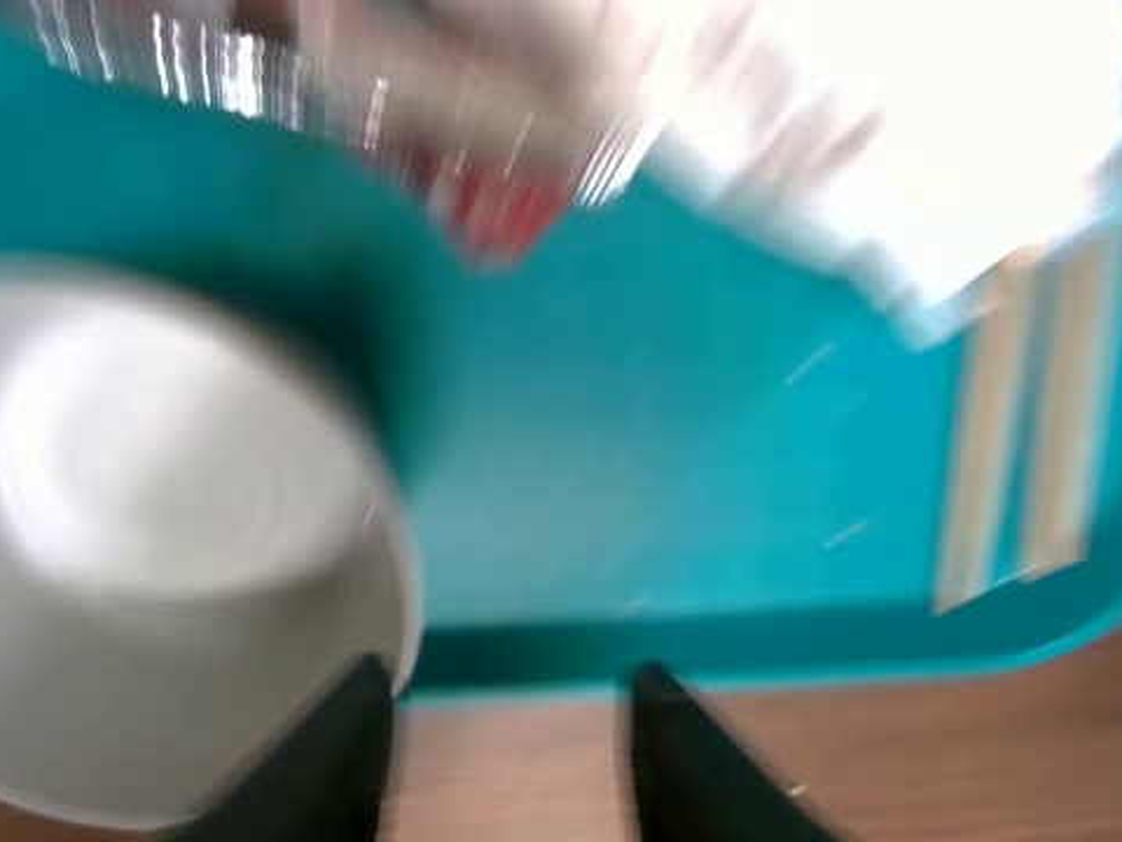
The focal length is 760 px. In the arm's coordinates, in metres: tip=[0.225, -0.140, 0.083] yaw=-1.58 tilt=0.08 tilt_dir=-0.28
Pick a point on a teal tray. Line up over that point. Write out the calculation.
Teal tray: at (665, 419)
Going straight down, the gripper lands at: (503, 423)
Offset right in the image: about 0.038 m
Offset up in the image: about 0.001 m
Image right, in the arm's axes = (cos(yaw), sin(yaw)) = (cos(-1.58), sin(-1.58)) = (-0.009, -1.000)
Image up, in the arm's axes = (-sin(yaw), cos(yaw)) = (1.000, -0.009)
Move = offset right * image right + offset up * image up = 0.038 * (-0.009, -1.000) + 0.001 * (1.000, -0.009) = (0.001, -0.038) m
Target = tip + move = (0.225, -0.140) + (0.001, -0.038) = (0.226, -0.178) m
Distance to move = sqrt(0.001^2 + (-0.038)^2) = 0.038 m
Lined up already (within 0.02 m)? 0.038 >= 0.02, so no
